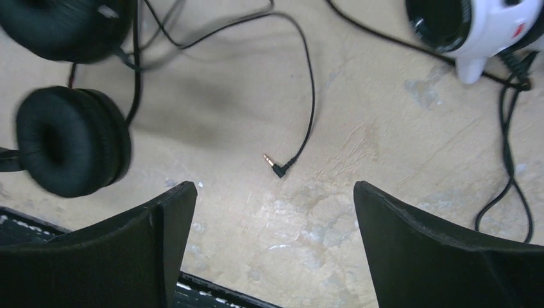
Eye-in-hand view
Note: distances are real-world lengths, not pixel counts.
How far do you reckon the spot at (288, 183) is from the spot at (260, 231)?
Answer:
Approximately 0.057 m.
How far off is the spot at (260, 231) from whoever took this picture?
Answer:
Approximately 0.281 m.
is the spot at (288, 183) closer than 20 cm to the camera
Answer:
No.
